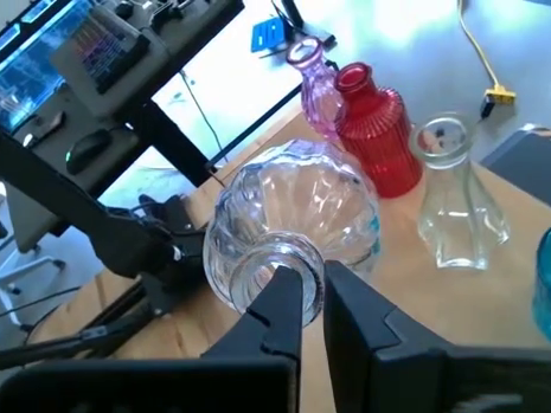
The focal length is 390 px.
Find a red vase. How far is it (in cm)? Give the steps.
Location: (373, 126)
Edges: (342, 140), (407, 119)
Apparent size = sqrt((407 - 342)^2 + (140 - 119)^2) = 68 px
True size: about 5.3 cm
Depth = focal length * true size / apparent size = 390 * 5.3 / 68 = 30.4 cm
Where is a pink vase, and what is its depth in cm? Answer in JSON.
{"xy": [320, 96], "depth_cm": 38.6}
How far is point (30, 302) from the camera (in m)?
2.258
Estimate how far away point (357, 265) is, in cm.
13.0
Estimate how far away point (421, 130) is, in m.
0.235
